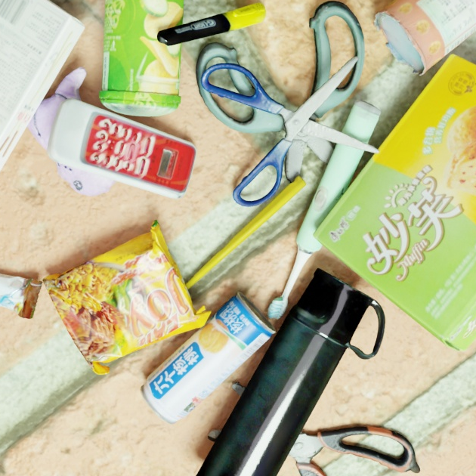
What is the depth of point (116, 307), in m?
0.622
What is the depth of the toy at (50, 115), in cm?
62.5
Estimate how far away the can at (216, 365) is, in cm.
66.5
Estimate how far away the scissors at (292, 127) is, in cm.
62.2
